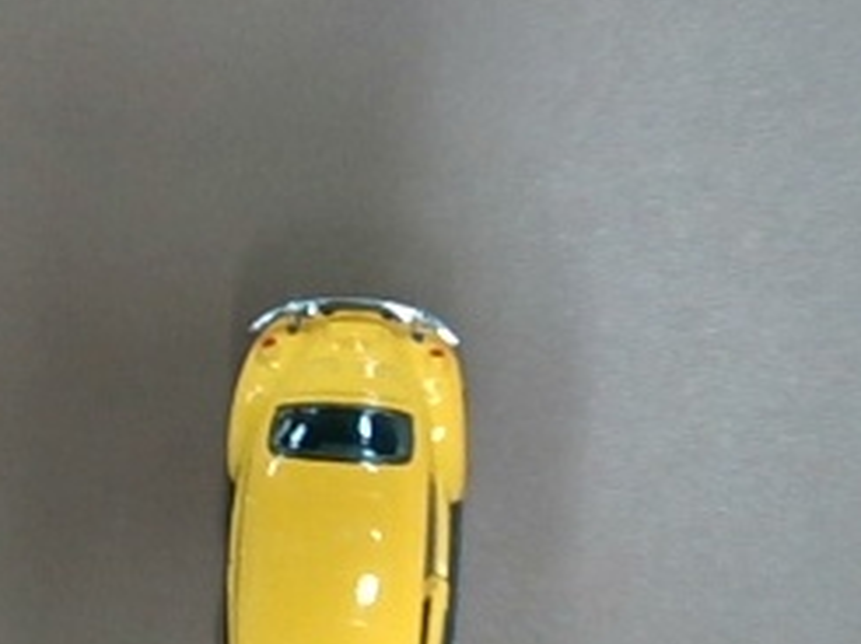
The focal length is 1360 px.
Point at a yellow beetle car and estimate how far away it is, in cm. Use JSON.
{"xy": [348, 435], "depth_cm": 24.9}
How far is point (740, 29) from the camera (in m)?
0.27
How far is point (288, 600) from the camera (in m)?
0.25
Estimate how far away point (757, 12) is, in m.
0.27
